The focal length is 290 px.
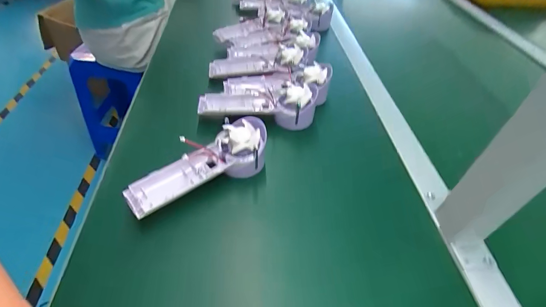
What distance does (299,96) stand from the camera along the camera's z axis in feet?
1.426

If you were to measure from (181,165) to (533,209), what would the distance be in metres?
0.474

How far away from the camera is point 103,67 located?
1.006 meters

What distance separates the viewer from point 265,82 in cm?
46.4

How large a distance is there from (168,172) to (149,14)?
2.391ft

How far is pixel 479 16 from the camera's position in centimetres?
110.5

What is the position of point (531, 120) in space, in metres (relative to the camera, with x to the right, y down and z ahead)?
(0.205, -0.026, 0.233)

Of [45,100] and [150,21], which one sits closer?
[150,21]

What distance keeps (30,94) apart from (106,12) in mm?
1122

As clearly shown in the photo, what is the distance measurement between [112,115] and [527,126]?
1469 millimetres

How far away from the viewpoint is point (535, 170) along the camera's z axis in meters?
0.248

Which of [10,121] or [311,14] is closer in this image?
[311,14]

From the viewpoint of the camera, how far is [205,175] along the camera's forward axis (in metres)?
0.342

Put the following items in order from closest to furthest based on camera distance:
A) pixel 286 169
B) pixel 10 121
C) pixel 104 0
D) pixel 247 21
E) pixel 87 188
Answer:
pixel 286 169 → pixel 247 21 → pixel 104 0 → pixel 87 188 → pixel 10 121

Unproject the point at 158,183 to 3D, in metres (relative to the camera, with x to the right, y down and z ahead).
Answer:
(-0.130, 0.034, 0.333)

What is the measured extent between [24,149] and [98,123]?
1.968ft

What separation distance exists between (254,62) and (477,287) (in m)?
0.447

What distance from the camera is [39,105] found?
5.015ft

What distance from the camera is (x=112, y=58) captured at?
37.20 inches

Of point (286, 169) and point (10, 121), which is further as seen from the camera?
point (10, 121)

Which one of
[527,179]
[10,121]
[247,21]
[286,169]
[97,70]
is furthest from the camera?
[10,121]

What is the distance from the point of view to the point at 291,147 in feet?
1.504

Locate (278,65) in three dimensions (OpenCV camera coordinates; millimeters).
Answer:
(9, -151, 505)
